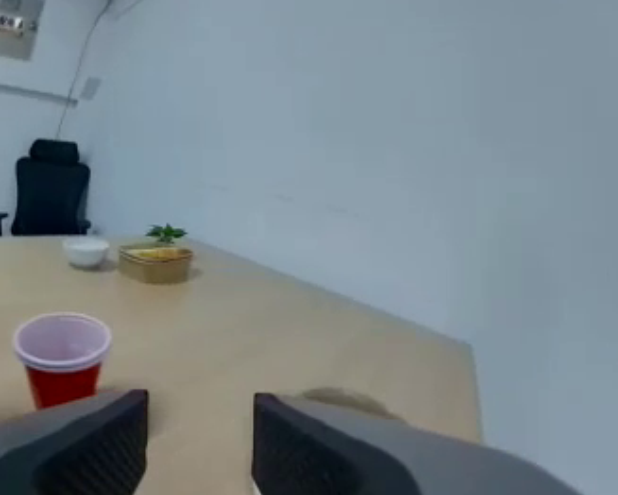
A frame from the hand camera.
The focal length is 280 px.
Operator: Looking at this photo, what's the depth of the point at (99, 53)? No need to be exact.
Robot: 58 in
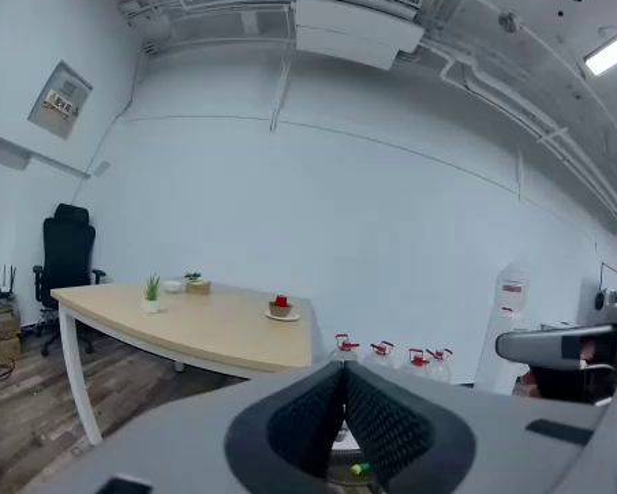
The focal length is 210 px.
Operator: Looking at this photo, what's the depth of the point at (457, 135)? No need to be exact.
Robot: 64 in
